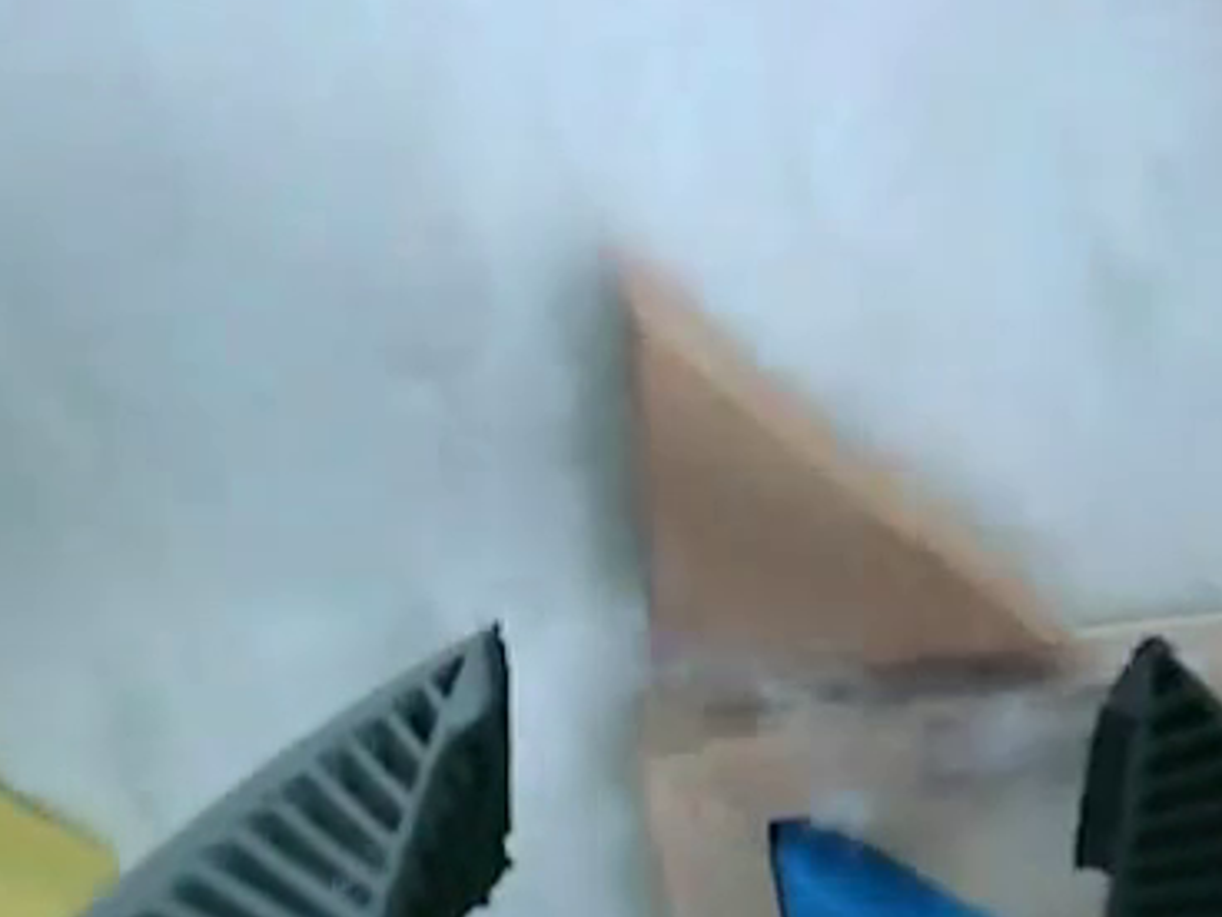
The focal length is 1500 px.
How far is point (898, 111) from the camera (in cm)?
11.3
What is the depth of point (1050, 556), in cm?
12.9
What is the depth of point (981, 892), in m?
0.14
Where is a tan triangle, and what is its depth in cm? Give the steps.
Location: (785, 549)
Edges: (684, 647), (848, 451)
Apparent size = sqrt((848 - 684)**2 + (647 - 451)**2) = 256 px
Actual size ~ 2.3 cm
Distance from the camera = focal length * actual size / apparent size = 1500 * 2.3 / 256 = 13.5 cm
